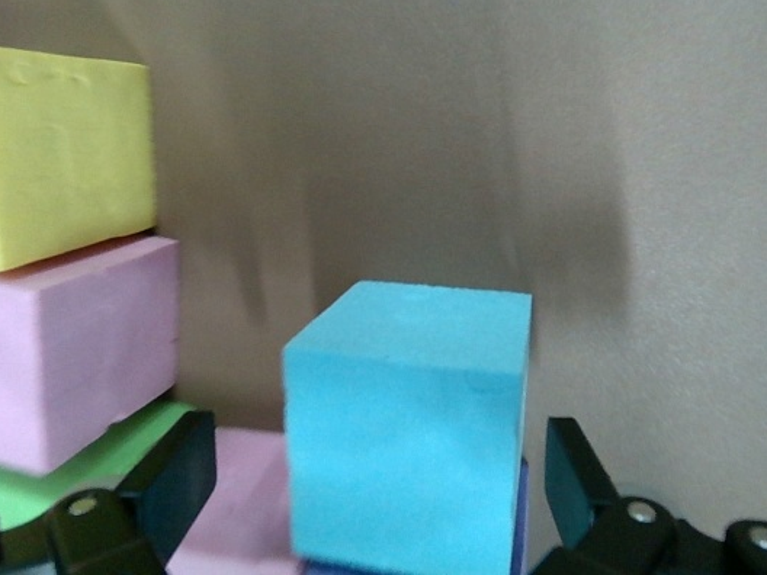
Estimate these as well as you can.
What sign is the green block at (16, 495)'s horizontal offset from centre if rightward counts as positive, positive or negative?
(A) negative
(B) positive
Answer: A
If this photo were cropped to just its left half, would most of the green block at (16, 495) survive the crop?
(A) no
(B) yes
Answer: B
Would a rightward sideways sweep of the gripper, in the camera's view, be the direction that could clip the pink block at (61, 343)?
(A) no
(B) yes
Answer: A
